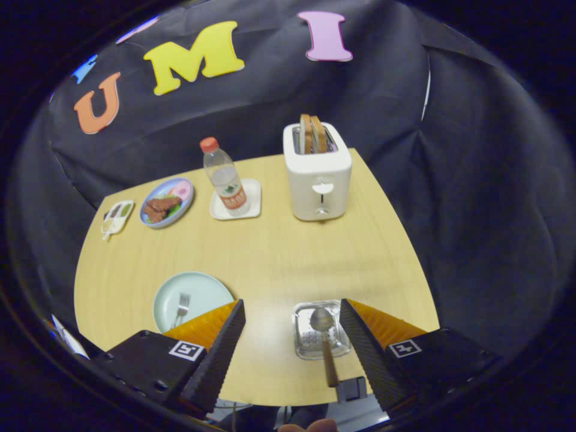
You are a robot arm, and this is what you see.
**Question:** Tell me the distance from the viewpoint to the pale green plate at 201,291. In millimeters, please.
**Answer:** 336mm

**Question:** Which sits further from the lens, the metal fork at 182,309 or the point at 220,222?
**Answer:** The point at 220,222

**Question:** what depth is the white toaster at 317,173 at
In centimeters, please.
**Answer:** 30.9cm

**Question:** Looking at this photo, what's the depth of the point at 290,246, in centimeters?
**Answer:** 39.8cm

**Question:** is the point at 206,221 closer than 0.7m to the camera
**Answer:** Yes

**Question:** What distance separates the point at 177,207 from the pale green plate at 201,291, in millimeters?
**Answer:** 290mm

